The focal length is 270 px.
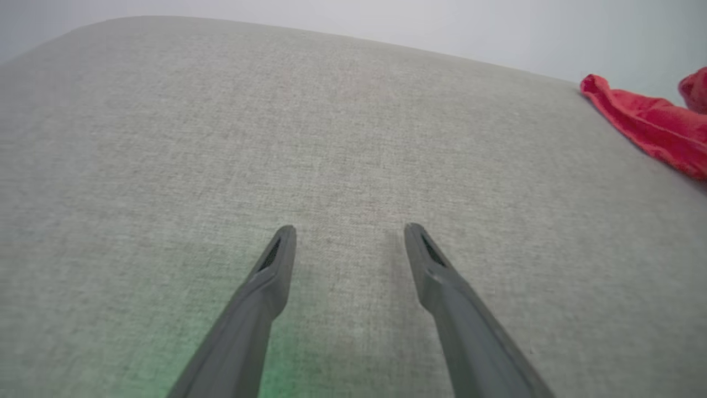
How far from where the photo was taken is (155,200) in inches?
4.76

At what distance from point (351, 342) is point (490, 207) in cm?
9.4

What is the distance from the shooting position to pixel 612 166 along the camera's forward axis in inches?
6.97

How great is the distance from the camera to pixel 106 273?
99 millimetres

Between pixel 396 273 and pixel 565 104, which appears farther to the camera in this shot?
pixel 565 104

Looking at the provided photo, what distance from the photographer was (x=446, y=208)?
0.441 ft

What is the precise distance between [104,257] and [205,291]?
44mm

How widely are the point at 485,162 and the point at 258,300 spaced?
5.64 inches

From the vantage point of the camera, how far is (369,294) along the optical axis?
0.345ft

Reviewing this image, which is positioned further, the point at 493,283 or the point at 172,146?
the point at 172,146

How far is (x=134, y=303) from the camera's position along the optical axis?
0.310 ft

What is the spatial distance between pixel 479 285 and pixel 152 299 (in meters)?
0.125

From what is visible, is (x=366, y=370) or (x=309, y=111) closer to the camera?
(x=366, y=370)

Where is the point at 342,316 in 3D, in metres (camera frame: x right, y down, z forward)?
(-0.003, 0.045, 0.100)

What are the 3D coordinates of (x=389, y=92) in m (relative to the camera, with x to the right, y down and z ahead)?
(0.028, -0.075, 0.202)

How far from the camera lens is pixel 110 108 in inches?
6.38

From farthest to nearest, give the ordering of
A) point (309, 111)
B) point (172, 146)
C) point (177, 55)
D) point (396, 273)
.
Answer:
point (177, 55), point (309, 111), point (172, 146), point (396, 273)

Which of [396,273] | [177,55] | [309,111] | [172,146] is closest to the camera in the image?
[396,273]

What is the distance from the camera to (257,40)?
257 mm

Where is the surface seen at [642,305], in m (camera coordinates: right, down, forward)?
(0.131, 0.050, 0.115)

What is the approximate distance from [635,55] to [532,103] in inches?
18.49

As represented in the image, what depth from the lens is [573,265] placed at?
0.403 ft
